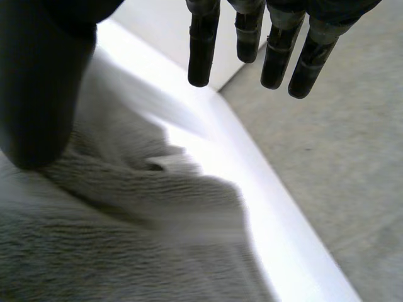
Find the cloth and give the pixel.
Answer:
(126, 251)

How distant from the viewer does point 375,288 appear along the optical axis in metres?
0.453

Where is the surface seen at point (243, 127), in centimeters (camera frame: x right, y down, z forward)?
(13.2, -6.5, 74.7)

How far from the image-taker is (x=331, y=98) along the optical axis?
599 mm

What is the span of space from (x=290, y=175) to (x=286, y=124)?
14.0 cm

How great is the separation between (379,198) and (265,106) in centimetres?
36.6

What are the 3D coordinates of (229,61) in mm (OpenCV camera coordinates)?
(96, -272, 774)

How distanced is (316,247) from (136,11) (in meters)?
0.644

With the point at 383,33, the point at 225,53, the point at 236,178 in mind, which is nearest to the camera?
the point at 236,178

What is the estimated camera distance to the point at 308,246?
45.7cm

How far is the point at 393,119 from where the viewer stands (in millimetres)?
503

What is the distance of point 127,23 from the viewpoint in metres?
0.587

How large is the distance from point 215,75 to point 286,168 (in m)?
0.369

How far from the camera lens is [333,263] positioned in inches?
19.12

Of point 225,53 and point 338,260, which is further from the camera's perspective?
point 225,53

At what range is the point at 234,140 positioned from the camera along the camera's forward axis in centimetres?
59.0

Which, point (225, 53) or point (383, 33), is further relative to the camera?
point (225, 53)

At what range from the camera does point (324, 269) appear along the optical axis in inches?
17.17
